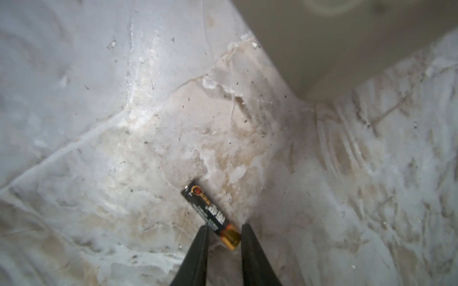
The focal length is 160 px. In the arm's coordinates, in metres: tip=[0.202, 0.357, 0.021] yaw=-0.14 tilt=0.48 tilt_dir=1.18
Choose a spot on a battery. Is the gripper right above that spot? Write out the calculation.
Battery: pixel (207, 209)
Spot straight below the gripper: (223, 231)
Error right in the picture ~ -0.009 m
Error up in the picture ~ 0.013 m
Picture right, in the arm's axes = (cos(yaw), sin(yaw)) = (cos(-0.14), sin(-0.14)) = (0.990, -0.140)
Picture up, in the arm's axes = (-sin(yaw), cos(yaw)) = (0.140, 0.990)
Move = error right * picture right + error up * picture up = -0.009 * (0.990, -0.140) + 0.013 * (0.140, 0.990) = (-0.007, 0.014) m
Goal = tip + move = (0.202, 0.357) + (-0.007, 0.014) = (0.195, 0.371) m
Length of the move = sqrt((-0.007)**2 + 0.014**2) = 0.016 m
Lined up (within 0.02 m)? 0.016 < 0.02, so yes
